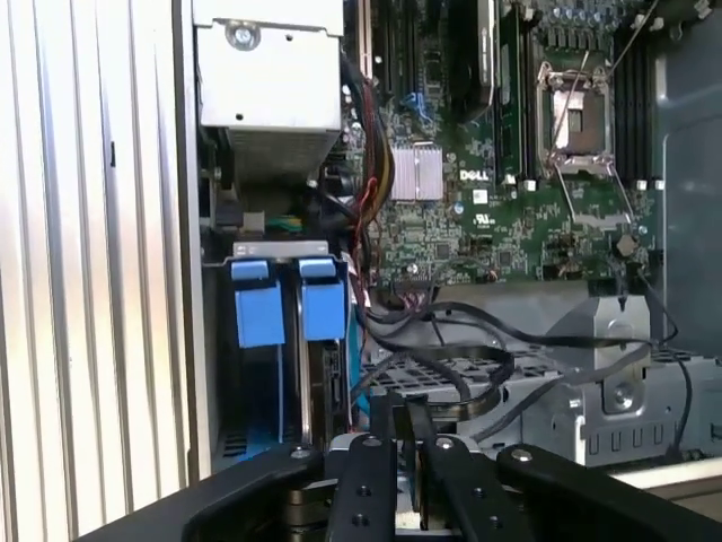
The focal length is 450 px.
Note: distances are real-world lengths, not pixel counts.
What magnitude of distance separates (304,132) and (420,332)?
0.730 ft

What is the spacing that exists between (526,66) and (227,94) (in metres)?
0.29

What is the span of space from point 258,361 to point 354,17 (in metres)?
0.28

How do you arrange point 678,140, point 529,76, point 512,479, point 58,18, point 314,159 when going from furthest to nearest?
point 678,140
point 529,76
point 58,18
point 314,159
point 512,479

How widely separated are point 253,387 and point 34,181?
8.70 inches

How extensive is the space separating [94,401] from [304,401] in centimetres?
20.9

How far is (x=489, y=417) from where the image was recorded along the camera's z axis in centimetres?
29.7

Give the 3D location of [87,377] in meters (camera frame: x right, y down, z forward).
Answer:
(-0.206, 0.076, 0.334)

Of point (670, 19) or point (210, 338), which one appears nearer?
point (210, 338)

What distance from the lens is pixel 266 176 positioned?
0.992 ft

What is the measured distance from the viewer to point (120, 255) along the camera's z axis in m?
0.34

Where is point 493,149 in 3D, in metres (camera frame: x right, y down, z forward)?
(0.114, -0.109, 0.381)

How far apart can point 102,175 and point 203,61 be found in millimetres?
194

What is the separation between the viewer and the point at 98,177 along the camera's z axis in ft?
1.09

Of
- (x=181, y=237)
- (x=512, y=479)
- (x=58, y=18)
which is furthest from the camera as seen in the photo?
(x=58, y=18)

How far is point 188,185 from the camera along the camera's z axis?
187mm

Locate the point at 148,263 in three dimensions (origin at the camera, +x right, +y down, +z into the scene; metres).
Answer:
(-0.164, -0.010, 0.344)

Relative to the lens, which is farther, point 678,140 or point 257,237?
point 678,140

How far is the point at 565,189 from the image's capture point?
0.39 m

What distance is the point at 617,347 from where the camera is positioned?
317 millimetres

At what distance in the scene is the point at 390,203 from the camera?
36.1 centimetres

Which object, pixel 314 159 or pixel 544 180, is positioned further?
pixel 544 180

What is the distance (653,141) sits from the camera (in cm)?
41.6
